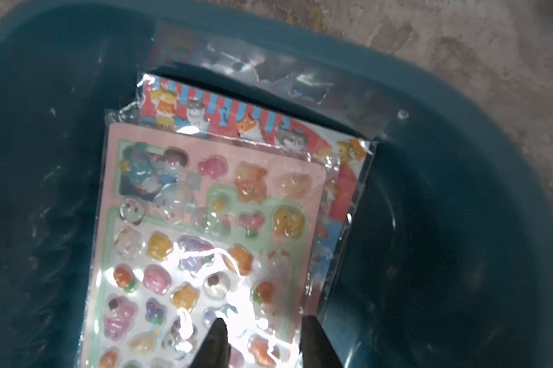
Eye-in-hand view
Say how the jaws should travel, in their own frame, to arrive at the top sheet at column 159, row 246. left: 3.8 cm, up: 2.2 cm, forward: 1.5 cm
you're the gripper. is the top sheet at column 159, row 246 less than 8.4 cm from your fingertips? yes
